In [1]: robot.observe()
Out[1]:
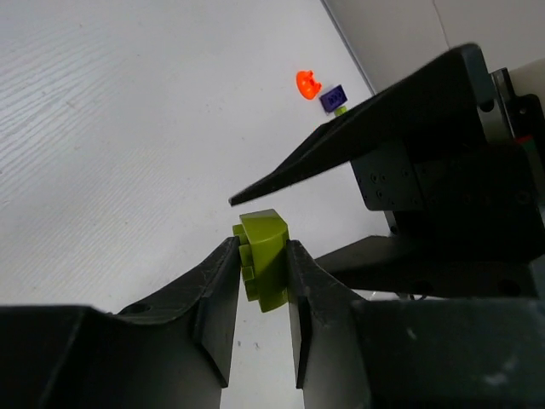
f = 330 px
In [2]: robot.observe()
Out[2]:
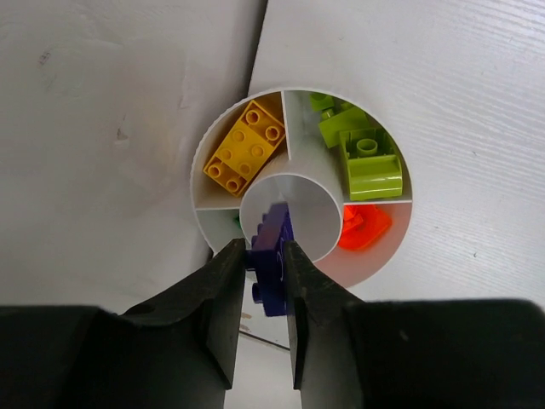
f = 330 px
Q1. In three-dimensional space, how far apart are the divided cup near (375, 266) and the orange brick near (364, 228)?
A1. 41 millimeters

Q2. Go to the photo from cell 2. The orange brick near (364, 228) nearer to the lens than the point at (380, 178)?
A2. no

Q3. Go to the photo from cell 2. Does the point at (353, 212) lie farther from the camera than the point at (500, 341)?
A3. yes

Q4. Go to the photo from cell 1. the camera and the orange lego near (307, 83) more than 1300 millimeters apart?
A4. no

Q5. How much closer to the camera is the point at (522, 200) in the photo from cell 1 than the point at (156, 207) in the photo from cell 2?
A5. 240 millimeters

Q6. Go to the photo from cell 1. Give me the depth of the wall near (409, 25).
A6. 637 millimeters

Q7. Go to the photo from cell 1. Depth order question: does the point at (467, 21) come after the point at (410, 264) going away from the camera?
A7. yes

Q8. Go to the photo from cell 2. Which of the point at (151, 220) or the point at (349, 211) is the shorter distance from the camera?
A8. the point at (349, 211)

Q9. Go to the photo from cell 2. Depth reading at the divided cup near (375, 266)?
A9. 230 millimeters

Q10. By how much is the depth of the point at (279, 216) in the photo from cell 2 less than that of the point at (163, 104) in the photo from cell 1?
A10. 167 millimeters

